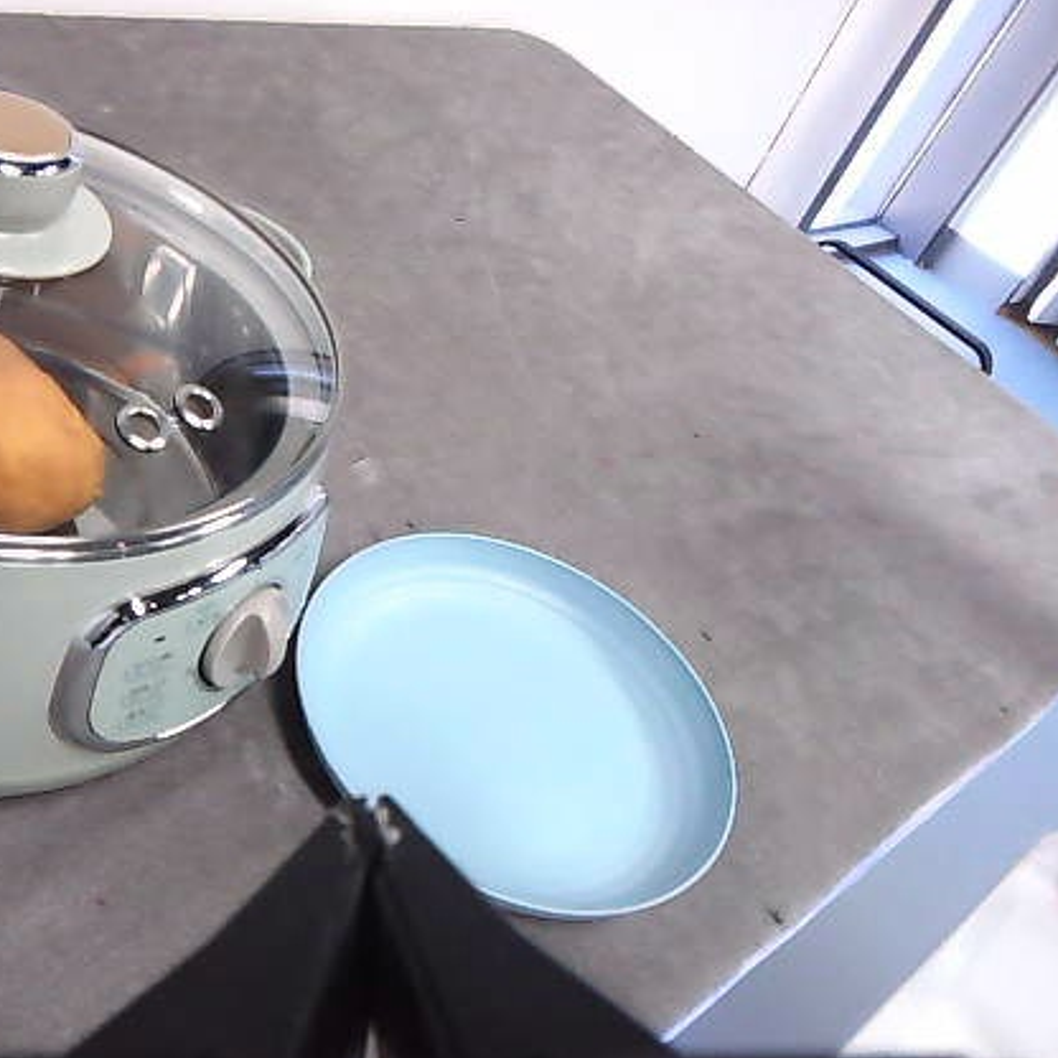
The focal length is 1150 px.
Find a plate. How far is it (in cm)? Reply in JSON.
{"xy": [487, 687], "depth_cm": 51.3}
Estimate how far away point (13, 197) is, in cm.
33.7
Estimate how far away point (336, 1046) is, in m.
0.103
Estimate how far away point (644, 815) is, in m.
0.488
